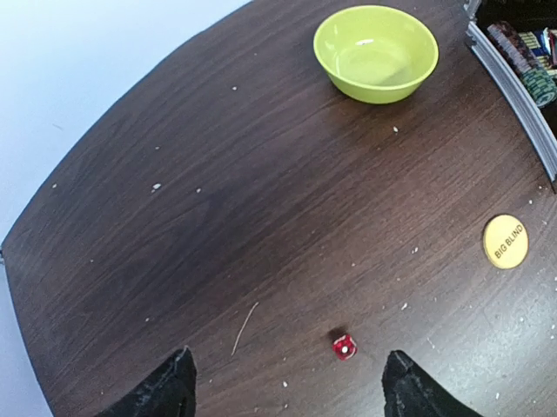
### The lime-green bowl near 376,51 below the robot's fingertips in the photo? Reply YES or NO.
NO

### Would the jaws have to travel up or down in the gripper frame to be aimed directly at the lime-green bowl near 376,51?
Up

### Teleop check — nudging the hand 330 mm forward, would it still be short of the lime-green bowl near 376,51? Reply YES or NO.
NO

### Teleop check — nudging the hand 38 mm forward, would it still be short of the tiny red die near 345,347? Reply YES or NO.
YES

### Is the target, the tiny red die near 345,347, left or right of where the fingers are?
Right

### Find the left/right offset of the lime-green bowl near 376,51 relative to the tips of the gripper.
91 mm to the right

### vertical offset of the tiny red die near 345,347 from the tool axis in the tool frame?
94 mm down

